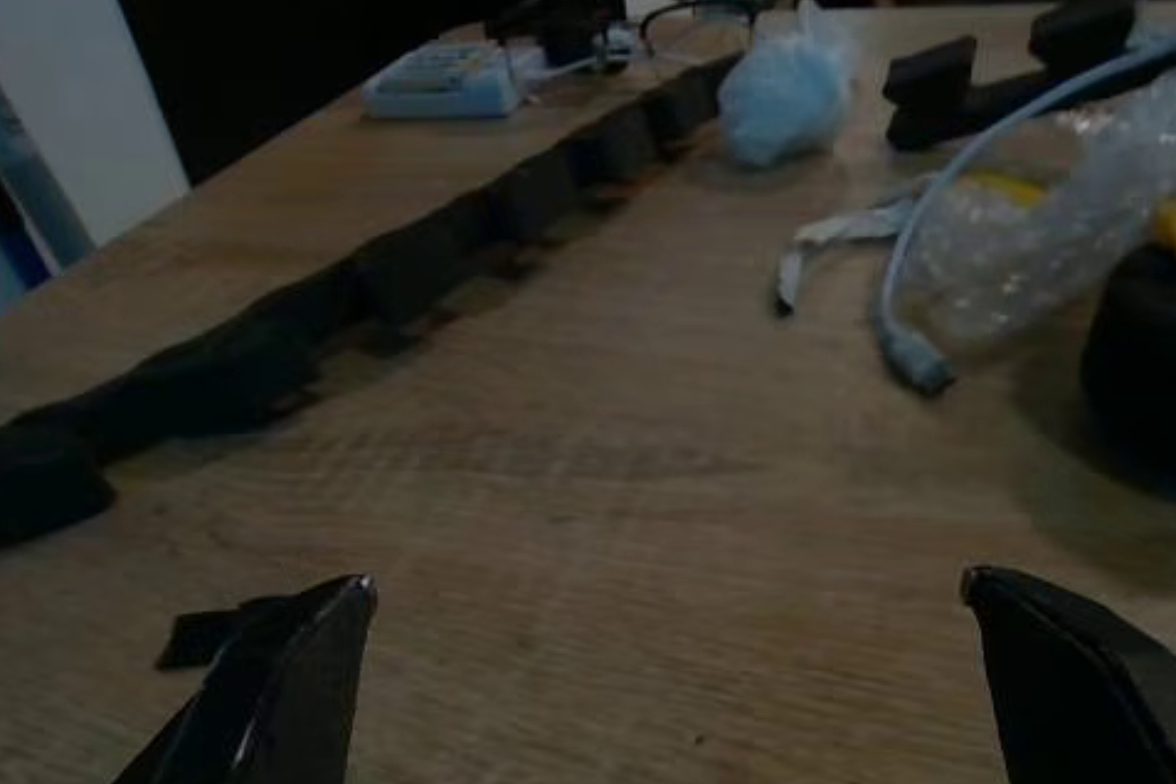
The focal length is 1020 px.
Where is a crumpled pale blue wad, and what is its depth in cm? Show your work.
Location: (795, 85)
Opposite edges: (740, 59), (844, 126)
Apparent span = √((844 − 740)² + (126 − 59)²) = 124 px
Physical span ≈ 4.9 cm
Distance from the camera = focal length × physical span ÷ apparent span = 1020 × 4.9 ÷ 124 = 40.3 cm
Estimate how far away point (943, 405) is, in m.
0.248
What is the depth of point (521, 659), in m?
0.198
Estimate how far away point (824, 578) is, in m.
0.206
